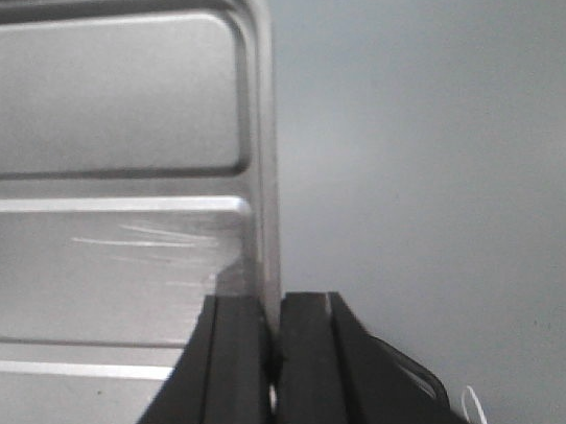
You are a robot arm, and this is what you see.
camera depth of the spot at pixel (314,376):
9.0 centimetres.
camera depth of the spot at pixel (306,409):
8.3 centimetres.
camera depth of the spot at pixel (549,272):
93.9 centimetres.
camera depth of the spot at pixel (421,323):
94.9 centimetres.
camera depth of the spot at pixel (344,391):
8.6 centimetres.
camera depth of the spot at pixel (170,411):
7.6 centimetres.
